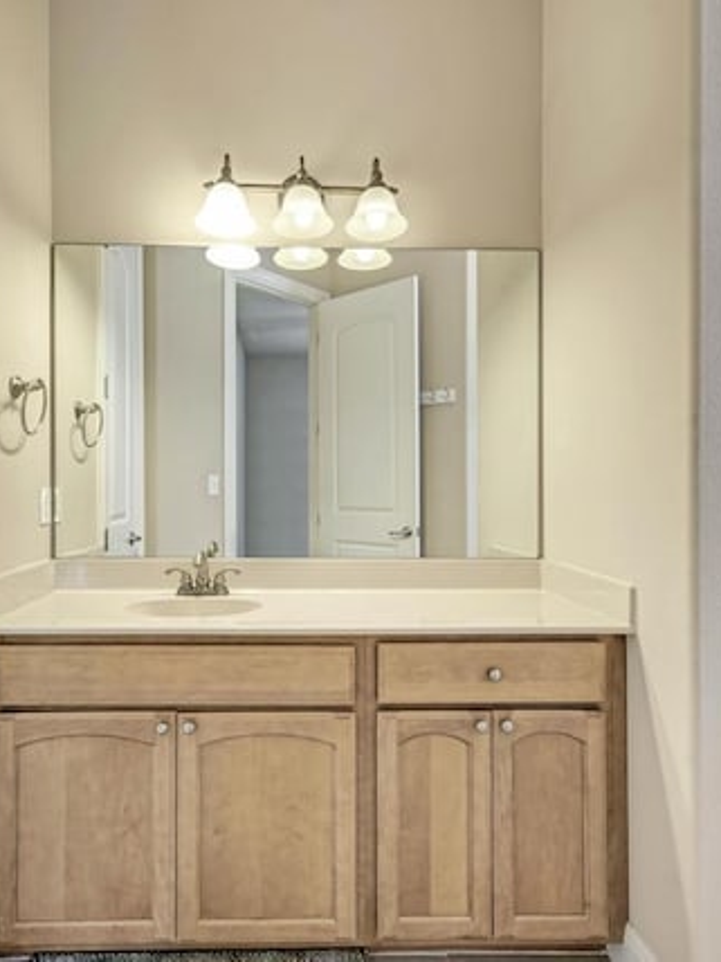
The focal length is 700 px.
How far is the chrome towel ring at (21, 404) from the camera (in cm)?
192.3
